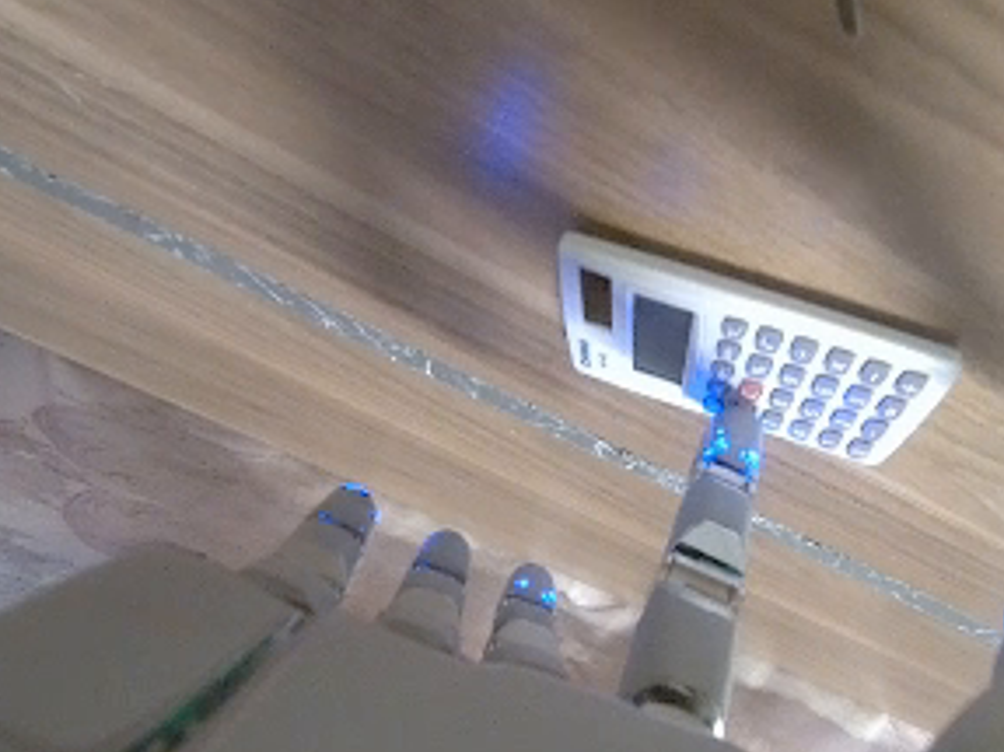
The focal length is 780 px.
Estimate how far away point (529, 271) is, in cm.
19.1
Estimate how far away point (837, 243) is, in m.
0.145
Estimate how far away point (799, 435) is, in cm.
19.8
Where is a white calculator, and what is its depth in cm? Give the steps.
Pixel: (687, 334)
Endpoints: (561, 298), (928, 413)
Span in the image = sqrt((928 - 561)^2 + (413 - 298)^2) = 385 px
Actual span: about 8.6 cm
Distance = focal length * actual span / span in the image = 780 * 8.6 / 385 = 17.4 cm
